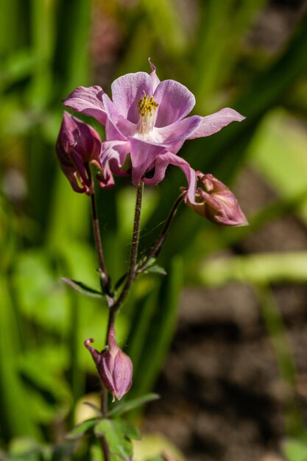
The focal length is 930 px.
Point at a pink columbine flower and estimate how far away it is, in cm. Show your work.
Location: (146, 124)
Edge pixels: (64, 102), (241, 120)
Size in the image = √((241 - 64)² + (120 - 102)²) = 178 px
Physical size ≈ 5.1 cm
Depth = focal length × physical size / size in the image = 930 × 5.1 / 178 = 26.6 cm
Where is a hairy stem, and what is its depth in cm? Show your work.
Location: (132, 259)
Edge pixels: (107, 336), (142, 181)
Size in the image = √((142 - 107)² + (336 - 181)²) = 159 px
Physical size ≈ 4.8 cm
Depth = focal length × physical size / size in the image = 930 × 4.8 / 159 = 28.1 cm
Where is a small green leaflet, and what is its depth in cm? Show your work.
Location: (132, 404)
Edge pixels: (107, 414), (157, 395)
Size in the image = √((157 - 107)² + (414 - 395)²) = 53 px
Physical size ≈ 1.8 cm
Depth = focal length × physical size / size in the image = 930 × 1.8 / 53 = 31.6 cm
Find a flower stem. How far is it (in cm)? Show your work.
Location: (103, 285)
Edge pixels: (87, 163), (107, 459)
Size in the image = √((107 - 87)² + (459 - 163)²) = 297 px
Physical size ≈ 9.2 cm
Depth = focal length × physical size / size in the image = 930 × 9.2 / 297 = 28.8 cm
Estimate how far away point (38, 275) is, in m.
0.46
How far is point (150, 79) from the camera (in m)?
0.27
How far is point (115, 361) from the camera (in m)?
0.27
